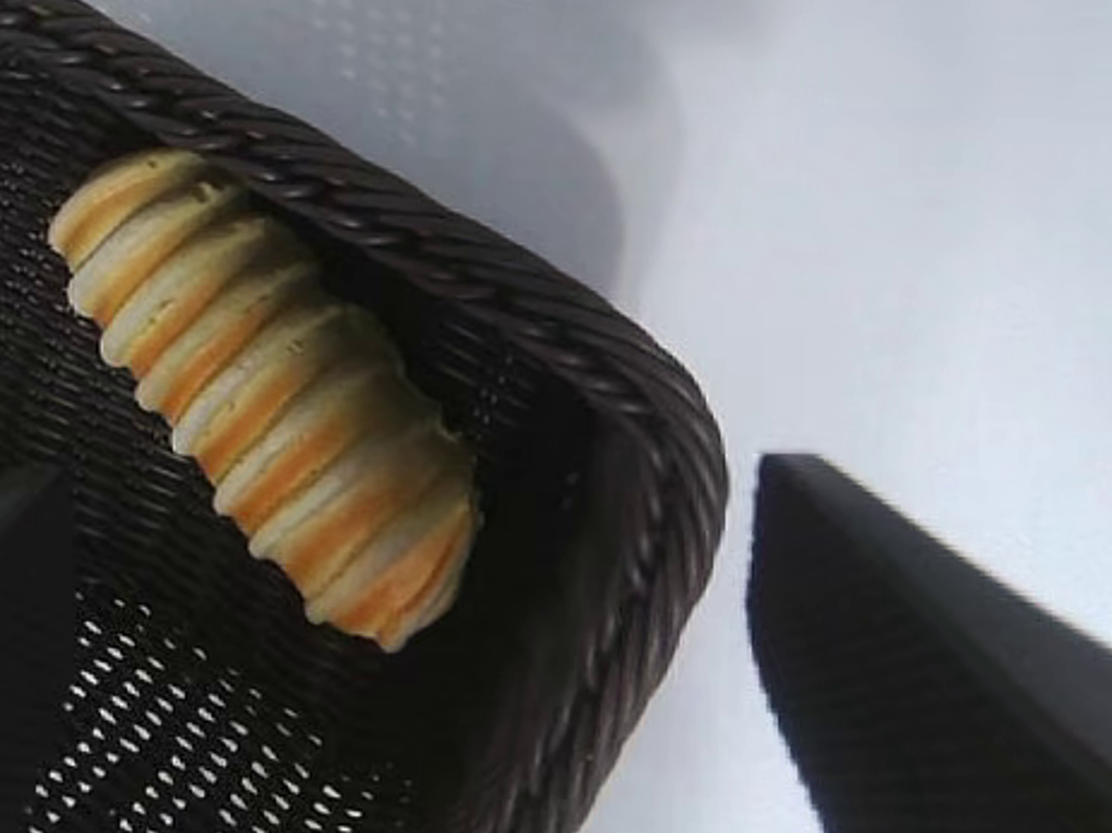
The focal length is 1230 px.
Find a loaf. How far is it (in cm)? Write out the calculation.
Position in the image: (277, 382)
Endpoints: (110, 165), (443, 612)
Size in the image = √((443 - 110)² + (612 - 165)²) = 557 px
True size ≈ 13.9 cm
Distance = focal length · true size / size in the image = 1230 · 13.9 / 557 = 30.7 cm
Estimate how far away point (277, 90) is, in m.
0.348
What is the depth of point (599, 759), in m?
0.213
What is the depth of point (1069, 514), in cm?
28.2
